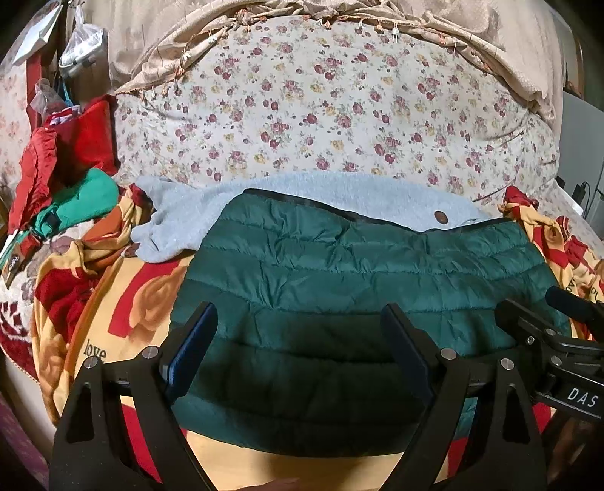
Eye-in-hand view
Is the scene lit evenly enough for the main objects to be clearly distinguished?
Yes, the main objects are clearly visible, although the corners of the image are darker.
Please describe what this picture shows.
Black gripper arms appear in front of a dark green quilted item and a light blue-grey fabric lying on a patterned blanket, with flower-printed cloth covering the background and red and green items at the left.
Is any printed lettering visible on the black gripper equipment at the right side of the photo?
Yes, white letters are visible.
Okay, the rose-print blanket @ (x=143, y=302) versus the floral quilt @ (x=321, y=113): which one's closer to the camera?
the rose-print blanket
Give the depth of the spot at pixel (x=386, y=128) relative to the camera.
roughly 464mm
